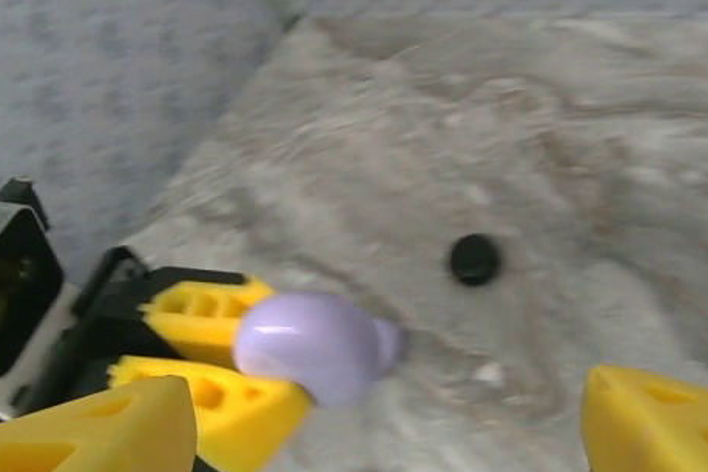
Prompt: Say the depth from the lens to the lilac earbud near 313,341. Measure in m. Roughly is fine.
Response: 0.19 metres

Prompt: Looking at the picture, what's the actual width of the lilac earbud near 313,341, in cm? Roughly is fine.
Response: 3 centimetres

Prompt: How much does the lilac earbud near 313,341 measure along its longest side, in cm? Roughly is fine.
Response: 5 centimetres

